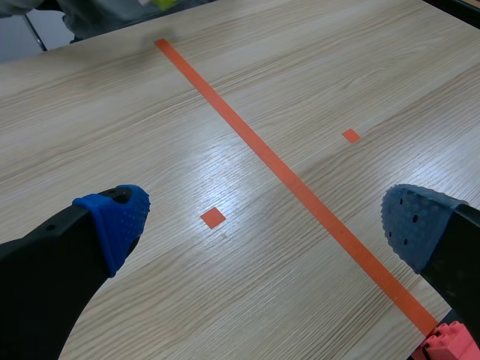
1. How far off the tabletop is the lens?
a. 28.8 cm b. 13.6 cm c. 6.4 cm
a
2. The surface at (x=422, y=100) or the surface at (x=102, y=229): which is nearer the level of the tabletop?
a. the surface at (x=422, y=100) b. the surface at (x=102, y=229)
a
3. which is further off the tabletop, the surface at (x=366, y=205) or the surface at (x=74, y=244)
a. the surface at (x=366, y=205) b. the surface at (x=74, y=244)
b
